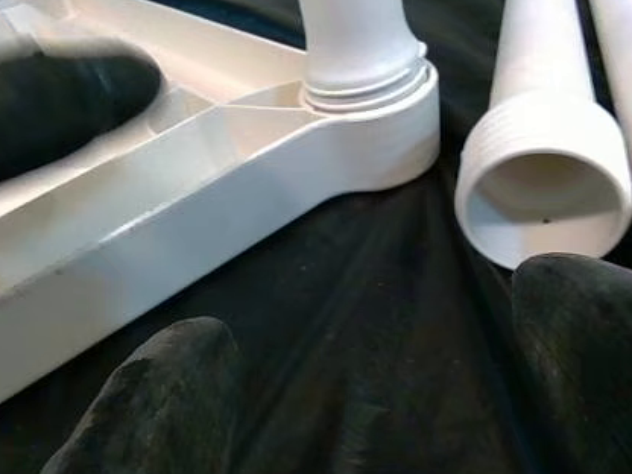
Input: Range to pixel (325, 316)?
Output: Around 18.9 centimetres
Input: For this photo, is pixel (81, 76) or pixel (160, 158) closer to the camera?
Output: Pixel (81, 76)
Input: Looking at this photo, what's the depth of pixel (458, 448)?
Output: Around 14.3 centimetres
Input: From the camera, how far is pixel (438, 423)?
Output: Around 14.9 centimetres
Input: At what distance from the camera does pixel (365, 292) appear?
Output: Around 19.5 centimetres
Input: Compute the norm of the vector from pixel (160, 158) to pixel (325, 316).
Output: Around 7.8 centimetres
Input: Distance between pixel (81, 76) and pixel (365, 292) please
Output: Around 10.3 centimetres
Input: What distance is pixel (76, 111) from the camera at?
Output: Around 13.9 centimetres
